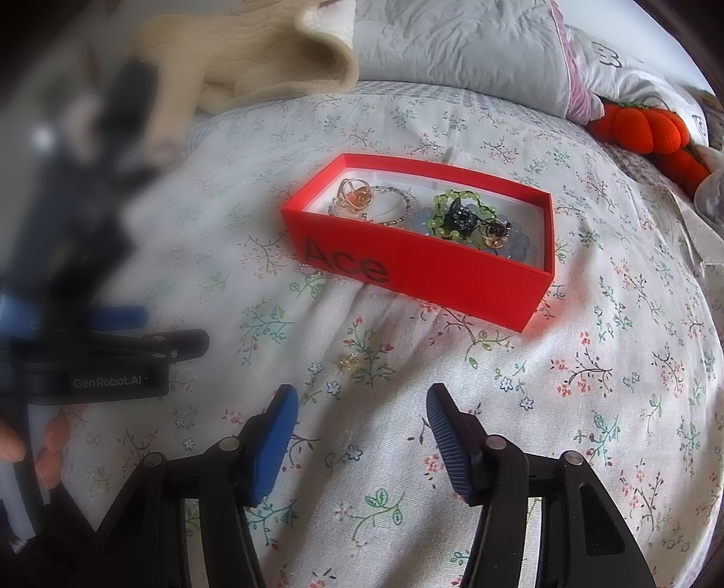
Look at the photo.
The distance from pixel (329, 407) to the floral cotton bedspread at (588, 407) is 6.6 inches.
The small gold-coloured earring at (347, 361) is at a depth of 6.8 inches.
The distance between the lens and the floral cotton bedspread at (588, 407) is 5.1 inches.
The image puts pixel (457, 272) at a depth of 5.9 inches.
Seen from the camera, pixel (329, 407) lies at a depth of 6.2 inches.
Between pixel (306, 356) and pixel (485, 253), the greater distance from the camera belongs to pixel (306, 356).
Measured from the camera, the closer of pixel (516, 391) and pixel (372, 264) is pixel (516, 391).
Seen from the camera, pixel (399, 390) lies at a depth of 5.9 inches.
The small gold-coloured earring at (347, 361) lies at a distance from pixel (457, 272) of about 3.3 inches.
